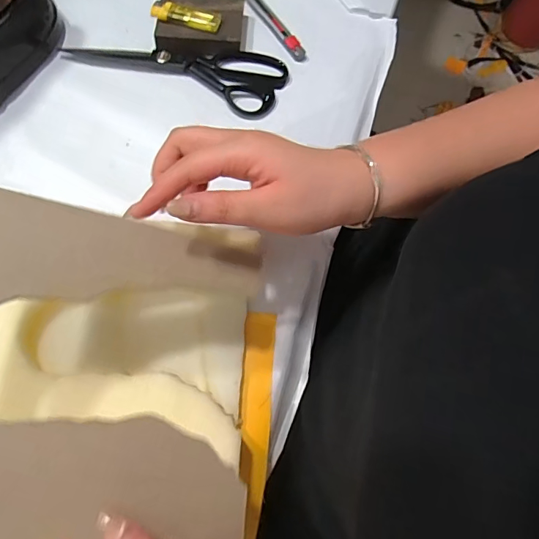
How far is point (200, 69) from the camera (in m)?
0.48
